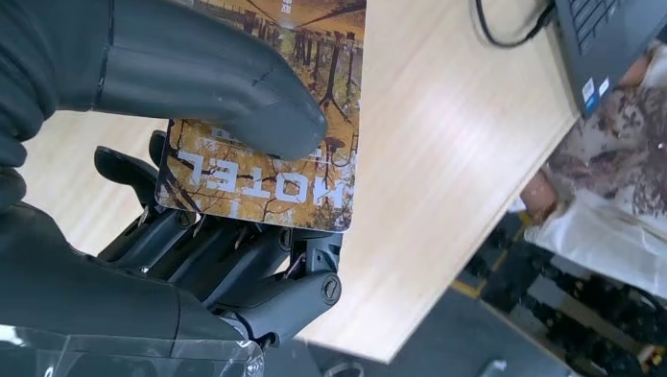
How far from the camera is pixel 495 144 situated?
45.6cm

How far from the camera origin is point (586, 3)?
41.4 centimetres

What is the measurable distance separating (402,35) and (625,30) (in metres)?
0.31

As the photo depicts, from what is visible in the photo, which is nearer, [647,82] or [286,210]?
[286,210]

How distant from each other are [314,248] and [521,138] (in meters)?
0.42

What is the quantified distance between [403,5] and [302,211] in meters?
0.24

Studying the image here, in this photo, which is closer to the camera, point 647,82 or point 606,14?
point 606,14

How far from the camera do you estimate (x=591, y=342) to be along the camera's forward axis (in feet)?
6.10

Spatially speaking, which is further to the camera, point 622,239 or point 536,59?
point 622,239

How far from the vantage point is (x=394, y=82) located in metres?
0.33

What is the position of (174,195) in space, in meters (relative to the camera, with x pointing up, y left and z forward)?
(-0.002, 0.045, 0.113)

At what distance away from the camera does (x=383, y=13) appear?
0.983ft

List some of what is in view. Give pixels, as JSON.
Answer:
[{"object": "card", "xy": [341, 73]}]

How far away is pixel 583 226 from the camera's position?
2.621 ft

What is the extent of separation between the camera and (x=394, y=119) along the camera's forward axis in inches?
13.85

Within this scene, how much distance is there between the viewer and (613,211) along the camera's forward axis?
0.76 m

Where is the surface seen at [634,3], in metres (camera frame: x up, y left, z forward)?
(0.195, -0.316, 0.459)

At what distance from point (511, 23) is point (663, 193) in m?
0.54
